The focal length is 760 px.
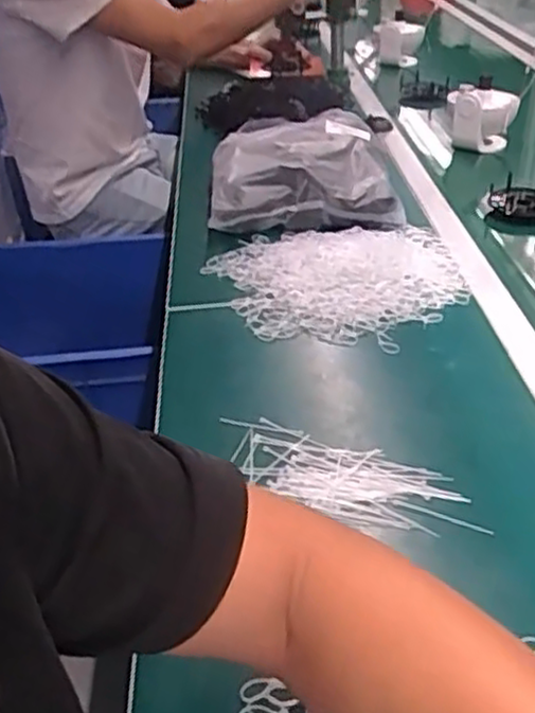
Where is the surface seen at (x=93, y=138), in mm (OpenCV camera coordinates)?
(-332, -421, 1519)

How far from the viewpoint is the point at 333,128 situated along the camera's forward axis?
113.3cm

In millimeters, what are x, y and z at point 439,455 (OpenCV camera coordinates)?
(143, 82, 617)

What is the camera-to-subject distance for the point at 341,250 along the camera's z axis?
3.042ft

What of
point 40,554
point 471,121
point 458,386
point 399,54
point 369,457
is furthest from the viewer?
point 399,54

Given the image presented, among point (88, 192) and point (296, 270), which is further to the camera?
point (88, 192)

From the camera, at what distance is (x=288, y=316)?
835mm

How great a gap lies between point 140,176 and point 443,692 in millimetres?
1418

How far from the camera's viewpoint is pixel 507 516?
56.6cm

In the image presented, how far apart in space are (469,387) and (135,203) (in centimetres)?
100.4

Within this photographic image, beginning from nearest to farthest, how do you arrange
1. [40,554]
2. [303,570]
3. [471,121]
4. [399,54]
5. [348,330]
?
1. [40,554]
2. [303,570]
3. [348,330]
4. [471,121]
5. [399,54]

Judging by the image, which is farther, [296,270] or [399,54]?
[399,54]

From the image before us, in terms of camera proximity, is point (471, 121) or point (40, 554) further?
point (471, 121)

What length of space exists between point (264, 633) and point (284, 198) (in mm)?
732

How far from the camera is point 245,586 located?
0.354m

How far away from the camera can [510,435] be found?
0.631 meters

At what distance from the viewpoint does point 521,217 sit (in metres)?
1.041

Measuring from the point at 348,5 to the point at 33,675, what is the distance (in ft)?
4.788

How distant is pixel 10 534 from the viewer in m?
0.266

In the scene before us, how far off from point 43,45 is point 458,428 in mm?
1134

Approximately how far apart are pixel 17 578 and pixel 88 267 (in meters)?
1.305

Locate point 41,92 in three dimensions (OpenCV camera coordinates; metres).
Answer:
(-0.416, -0.490, 1.476)

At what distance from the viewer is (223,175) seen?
1030 millimetres
